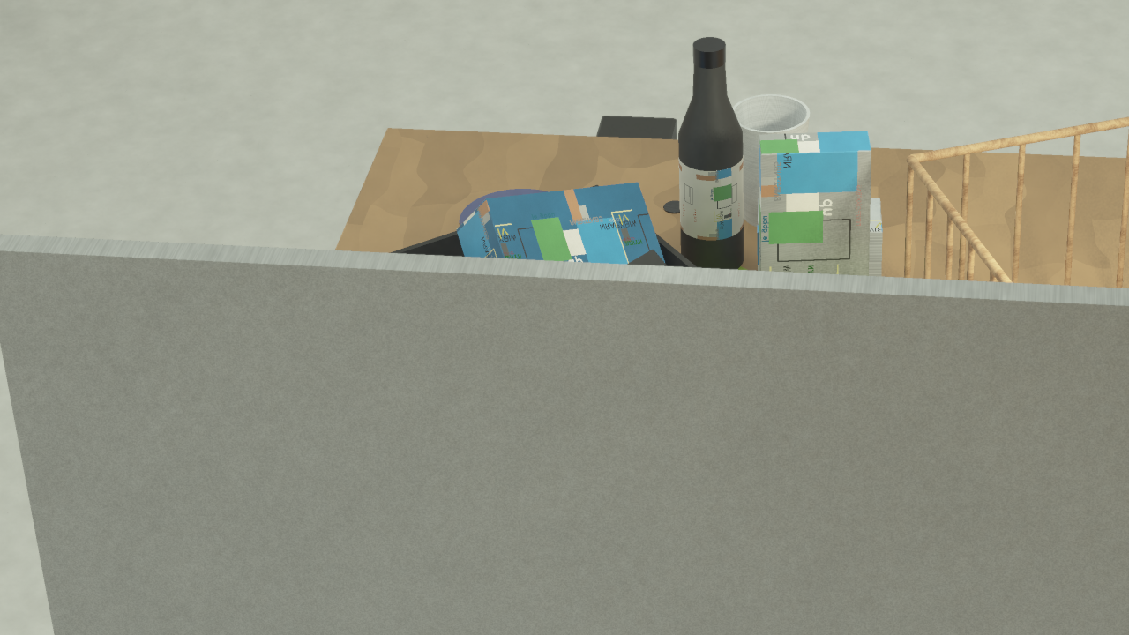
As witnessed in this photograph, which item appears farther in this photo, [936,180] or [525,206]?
[936,180]

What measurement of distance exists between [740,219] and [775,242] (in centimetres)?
13.4

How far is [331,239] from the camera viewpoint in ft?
14.53

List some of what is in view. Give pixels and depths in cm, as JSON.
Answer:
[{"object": "box", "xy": [814, 202], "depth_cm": 241.4}]

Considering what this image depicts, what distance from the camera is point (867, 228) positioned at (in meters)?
2.43

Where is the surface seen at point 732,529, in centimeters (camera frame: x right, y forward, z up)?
(11.0, 178.3, -13.9)

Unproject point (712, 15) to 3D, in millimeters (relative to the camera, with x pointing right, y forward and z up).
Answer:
(274, 5046, 561)

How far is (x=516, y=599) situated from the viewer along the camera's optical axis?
184.4 cm

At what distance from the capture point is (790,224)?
2.43 metres

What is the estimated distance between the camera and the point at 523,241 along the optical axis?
7.896 feet

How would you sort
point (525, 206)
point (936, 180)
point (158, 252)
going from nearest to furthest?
1. point (158, 252)
2. point (525, 206)
3. point (936, 180)

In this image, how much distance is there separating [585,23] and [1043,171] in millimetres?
2394

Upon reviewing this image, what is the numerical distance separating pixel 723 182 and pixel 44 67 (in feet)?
8.89

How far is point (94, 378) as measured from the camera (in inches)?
70.75

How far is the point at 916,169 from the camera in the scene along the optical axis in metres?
2.32

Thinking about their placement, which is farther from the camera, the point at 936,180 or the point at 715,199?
the point at 936,180

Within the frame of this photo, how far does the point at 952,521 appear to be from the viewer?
1751mm

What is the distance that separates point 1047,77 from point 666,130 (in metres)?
0.97
